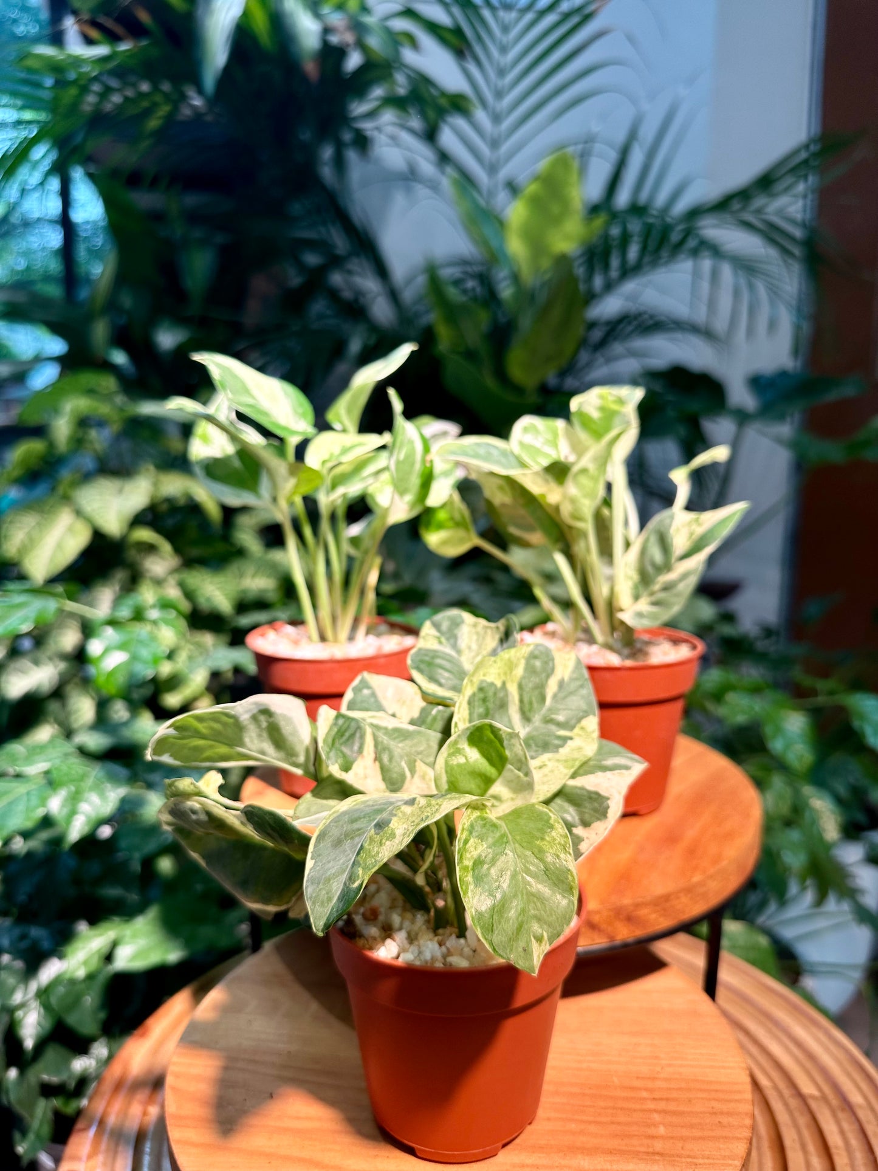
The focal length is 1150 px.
<question>How far from the camera would you say the round wooden table top at (x=674, y=852) is? Answer in a sentence.</question>
<answer>The round wooden table top at (x=674, y=852) appears at a camera distance of 26.1 in.</answer>
<question>Find which of the point at (x=661, y=680) and the point at (x=520, y=794) lies farther from the camera. Answer in a sentence.</question>
<answer>Of the point at (x=661, y=680) and the point at (x=520, y=794), the camera is farther from the point at (x=661, y=680).</answer>
<question>Depth to the terracotta plastic pot at (x=454, y=1046), please. Answer in a sentence.</question>
<answer>The camera is separated from the terracotta plastic pot at (x=454, y=1046) by 19.4 in.</answer>
<question>The broad green leaf at (x=364, y=846) — depth? Answer in a sentence.</question>
<answer>The camera is separated from the broad green leaf at (x=364, y=846) by 17.4 in.</answer>
<question>Check if the yellow-green variegated leaf at (x=517, y=881) is closer to camera than the point at (x=116, y=668). (Y/N)</question>
<answer>Y.</answer>
<question>Answer this for the image: the potted pothos plant at (x=426, y=858) closer to the camera than the point at (x=51, y=916)? (Y/N)</question>
<answer>Y.</answer>
